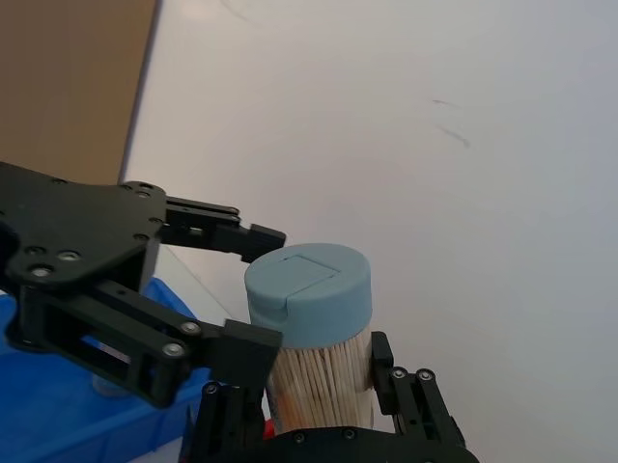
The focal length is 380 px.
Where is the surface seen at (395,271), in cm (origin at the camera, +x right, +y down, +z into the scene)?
(9.2, 4.1, 39.5)

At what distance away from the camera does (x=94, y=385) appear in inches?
14.68

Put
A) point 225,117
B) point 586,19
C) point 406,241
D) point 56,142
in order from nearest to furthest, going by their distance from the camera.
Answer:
point 586,19
point 406,241
point 225,117
point 56,142

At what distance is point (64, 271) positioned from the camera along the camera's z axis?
10.8 cm

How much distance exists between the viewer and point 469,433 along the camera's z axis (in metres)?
0.350

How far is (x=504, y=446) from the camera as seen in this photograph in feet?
1.084

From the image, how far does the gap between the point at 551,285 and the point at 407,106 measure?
0.690 feet

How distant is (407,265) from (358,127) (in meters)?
0.158

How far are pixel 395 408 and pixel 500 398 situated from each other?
25.7cm

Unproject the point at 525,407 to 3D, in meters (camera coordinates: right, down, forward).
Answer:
(0.185, 0.149, 0.319)

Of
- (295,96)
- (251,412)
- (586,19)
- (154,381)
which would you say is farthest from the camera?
(295,96)

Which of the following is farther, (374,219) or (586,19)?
(374,219)

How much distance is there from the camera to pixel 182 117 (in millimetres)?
630

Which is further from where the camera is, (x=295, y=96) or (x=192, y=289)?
(x=192, y=289)

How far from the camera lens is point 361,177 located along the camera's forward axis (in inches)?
16.44

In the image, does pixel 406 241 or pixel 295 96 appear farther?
pixel 295 96

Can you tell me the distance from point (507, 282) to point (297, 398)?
0.258 metres

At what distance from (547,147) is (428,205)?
4.32 inches

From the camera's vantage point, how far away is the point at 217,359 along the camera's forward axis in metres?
0.113

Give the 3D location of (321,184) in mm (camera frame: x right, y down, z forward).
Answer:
(17, -56, 453)

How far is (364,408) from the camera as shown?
0.480ft

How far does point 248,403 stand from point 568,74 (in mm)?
330

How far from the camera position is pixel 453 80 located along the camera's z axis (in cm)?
35.1
